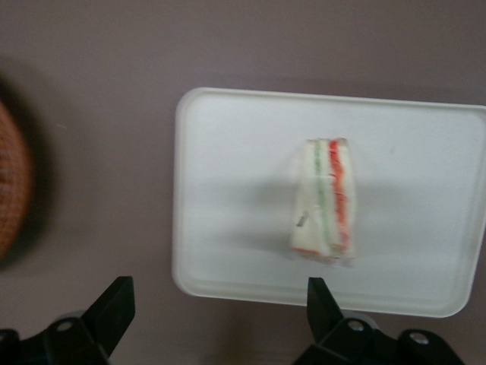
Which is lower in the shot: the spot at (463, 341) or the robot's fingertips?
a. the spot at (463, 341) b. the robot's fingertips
a
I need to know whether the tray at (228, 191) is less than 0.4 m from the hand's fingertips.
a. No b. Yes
b
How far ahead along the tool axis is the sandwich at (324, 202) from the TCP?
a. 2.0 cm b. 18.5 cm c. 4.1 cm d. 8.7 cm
b
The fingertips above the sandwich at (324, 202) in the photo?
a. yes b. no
b
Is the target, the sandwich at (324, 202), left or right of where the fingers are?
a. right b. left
a
